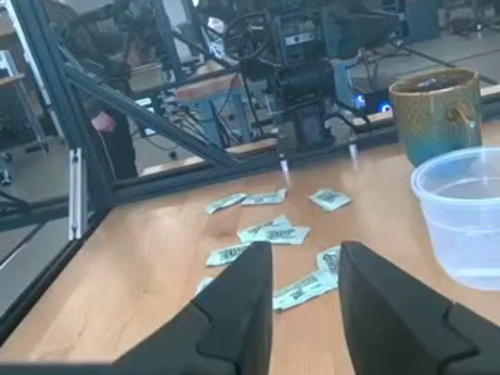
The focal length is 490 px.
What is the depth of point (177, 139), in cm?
80.9
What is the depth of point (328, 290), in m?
0.436
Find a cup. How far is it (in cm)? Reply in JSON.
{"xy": [436, 98], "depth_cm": 53.7}
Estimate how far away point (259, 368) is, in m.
0.078
